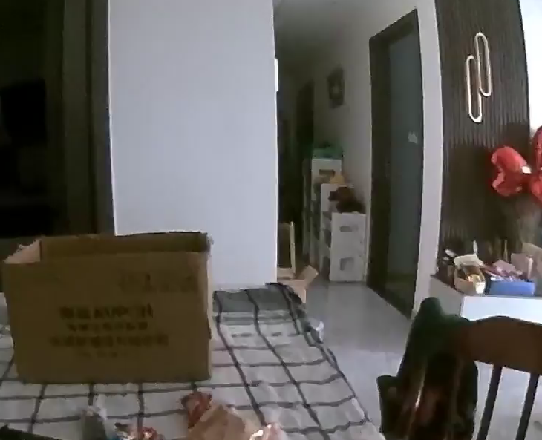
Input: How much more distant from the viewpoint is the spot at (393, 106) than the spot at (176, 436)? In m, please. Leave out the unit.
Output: 3.10
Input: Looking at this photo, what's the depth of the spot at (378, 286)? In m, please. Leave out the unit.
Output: 3.71
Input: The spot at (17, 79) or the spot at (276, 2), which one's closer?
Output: spot at (17, 79)
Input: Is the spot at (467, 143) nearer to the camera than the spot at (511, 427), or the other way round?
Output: spot at (511, 427)
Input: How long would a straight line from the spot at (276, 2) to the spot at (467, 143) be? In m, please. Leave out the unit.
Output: 1.89
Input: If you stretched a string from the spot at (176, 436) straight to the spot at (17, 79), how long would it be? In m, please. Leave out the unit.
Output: 1.78
